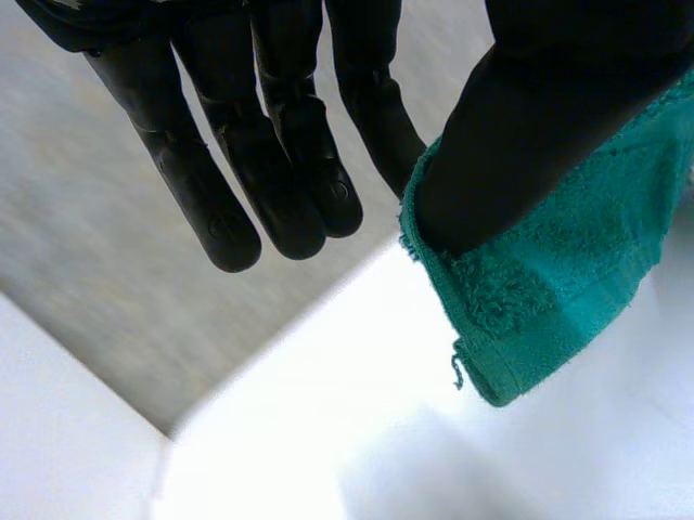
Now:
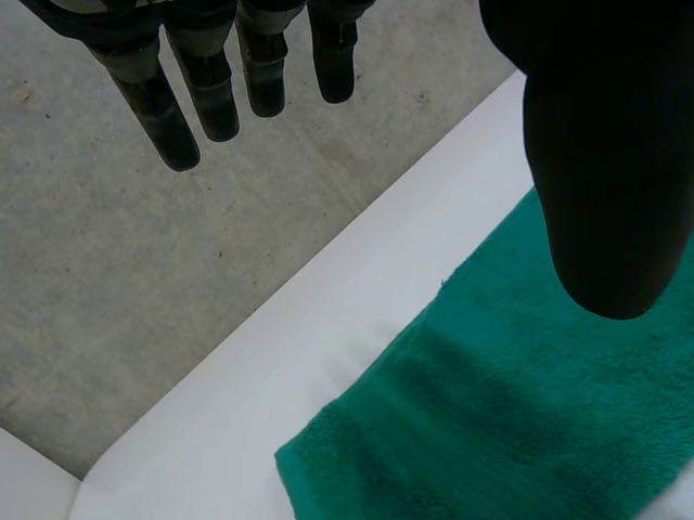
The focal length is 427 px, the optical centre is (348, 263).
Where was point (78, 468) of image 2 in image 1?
[165, 427]
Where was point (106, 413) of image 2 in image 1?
[191, 380]
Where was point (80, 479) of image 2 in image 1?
[166, 437]
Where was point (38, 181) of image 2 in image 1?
[149, 169]
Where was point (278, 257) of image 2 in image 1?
[349, 249]
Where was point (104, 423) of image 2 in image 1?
[188, 389]
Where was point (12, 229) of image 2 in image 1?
[125, 211]
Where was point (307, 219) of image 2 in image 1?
[378, 215]
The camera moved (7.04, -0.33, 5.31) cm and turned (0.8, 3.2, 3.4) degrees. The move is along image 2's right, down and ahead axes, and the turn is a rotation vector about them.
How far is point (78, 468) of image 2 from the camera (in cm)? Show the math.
In image 1: (165, 427)
Lens distortion: small
Without the rotation = (165, 427) rotated by (-0.8, -3.2, -3.4) degrees = (146, 450)
Shift in x = 146 − 78 = 68 px
Pixels from centre = 146 − 348 = -202 px
Depth = (focal length × move right − pixels from centre × move ahead) ÷ shift = (427 × 7.04 − (-202) × 5.31) ÷ 68 = (3006.08 − (-1072.62)) ÷ 68 = 4078.7 ÷ 68 = 60.0 cm
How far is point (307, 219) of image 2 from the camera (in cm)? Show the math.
In image 1: (378, 215)
Lens distortion: small
Without the rotation = (378, 215) rotated by (-0.8, -3.2, -3.4) degrees = (351, 220)
Shift in x = 351 − 307 = 44 px
Pixels from centre = 351 − 348 = 3 px
Depth = (focal length × move right − pixels from centre × move ahead) ÷ shift = (427 × 7.04 − 3 × 5.31) ÷ 44 = (3006.08 − 15.93) ÷ 44 = 2990.15 ÷ 44 = 68.0 cm
